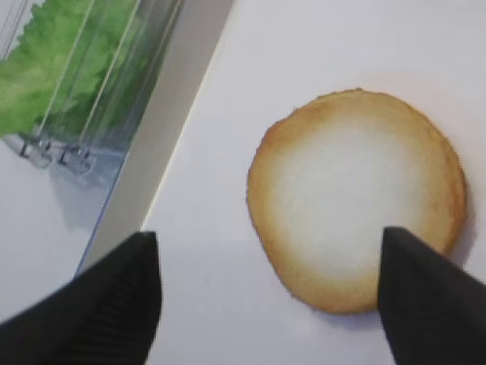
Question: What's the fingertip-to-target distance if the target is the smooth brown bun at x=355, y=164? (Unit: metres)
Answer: 0.08 m.

